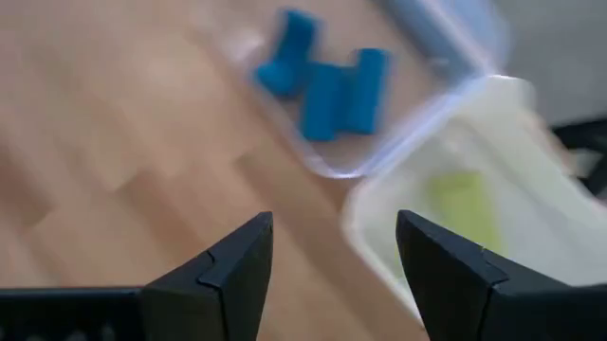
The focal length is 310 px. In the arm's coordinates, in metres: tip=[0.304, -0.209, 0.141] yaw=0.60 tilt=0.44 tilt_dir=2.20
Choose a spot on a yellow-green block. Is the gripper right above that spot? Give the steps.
Yellow-green block: pixel (463, 203)
Going straight down, the gripper lands at: (323, 207)
Offset right in the picture ~ 0.118 m
Offset up in the picture ~ 0.004 m
Picture right, in the arm's axes = (cos(yaw), sin(yaw)) = (cos(0.60), sin(0.60)) = (0.825, 0.565)
Picture up, in the arm's axes = (-sin(yaw), cos(yaw)) = (-0.565, 0.825)
Move = offset right * picture right + offset up * picture up = 0.118 * (0.825, 0.565) + 0.004 * (-0.565, 0.825) = (0.095, 0.070) m
New position = tip + move = (0.304, -0.209) + (0.095, 0.070) = (0.399, -0.139) m
Length of the move = sqrt(0.095**2 + 0.070**2) = 0.118 m
Lined up (within 0.02 m)? 0.118 >= 0.02, so no
